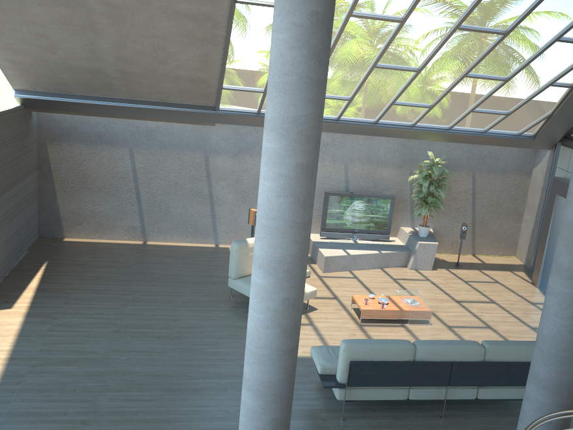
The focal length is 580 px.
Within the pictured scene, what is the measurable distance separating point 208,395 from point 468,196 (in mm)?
8505

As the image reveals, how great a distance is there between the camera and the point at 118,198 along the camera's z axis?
39.5 feet

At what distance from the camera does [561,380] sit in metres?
4.43

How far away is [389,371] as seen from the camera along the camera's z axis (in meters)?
6.60

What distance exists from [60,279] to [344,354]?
18.6ft

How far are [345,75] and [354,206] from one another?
376 cm

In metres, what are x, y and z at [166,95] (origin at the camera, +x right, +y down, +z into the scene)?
(-2.13, -2.12, 10.22)

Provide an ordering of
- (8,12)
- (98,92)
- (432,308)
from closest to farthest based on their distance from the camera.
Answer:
(8,12) < (432,308) < (98,92)

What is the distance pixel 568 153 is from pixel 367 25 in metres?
6.06

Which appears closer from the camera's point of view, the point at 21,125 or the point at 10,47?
the point at 10,47

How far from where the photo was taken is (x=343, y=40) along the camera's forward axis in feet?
27.1

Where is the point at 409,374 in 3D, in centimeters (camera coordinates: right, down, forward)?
(142, 184, 665)

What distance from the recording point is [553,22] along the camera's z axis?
25.4 ft

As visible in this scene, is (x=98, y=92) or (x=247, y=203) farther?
(x=247, y=203)

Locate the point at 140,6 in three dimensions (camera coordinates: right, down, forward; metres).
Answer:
(-1.93, -2.74, 7.62)

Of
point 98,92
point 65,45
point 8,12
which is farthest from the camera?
point 98,92

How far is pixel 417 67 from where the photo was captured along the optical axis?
29.6 feet

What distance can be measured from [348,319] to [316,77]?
6.45m

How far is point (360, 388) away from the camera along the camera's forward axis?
670 centimetres

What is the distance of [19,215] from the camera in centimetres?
1057

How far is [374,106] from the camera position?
10461 mm

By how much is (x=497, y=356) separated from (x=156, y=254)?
23.1ft

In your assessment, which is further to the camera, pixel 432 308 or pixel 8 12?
pixel 432 308
